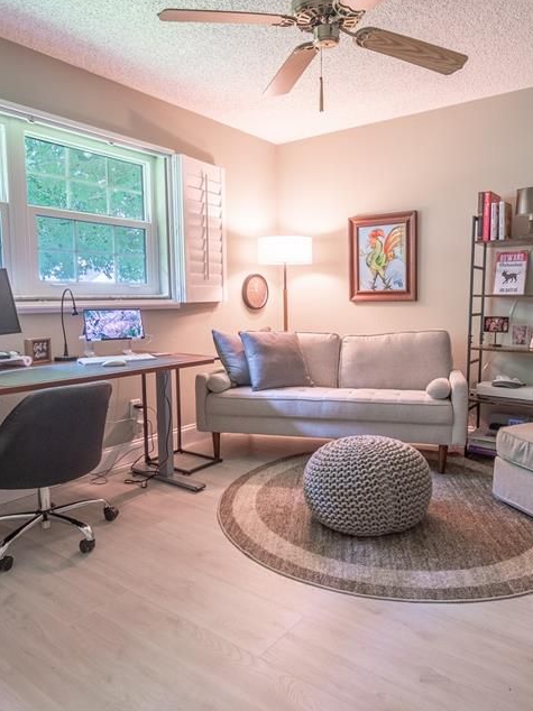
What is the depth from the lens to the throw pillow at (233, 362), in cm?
349.2
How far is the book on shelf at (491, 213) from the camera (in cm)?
333.6
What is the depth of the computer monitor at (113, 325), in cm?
300.6
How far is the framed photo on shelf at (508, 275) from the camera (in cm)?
344.9
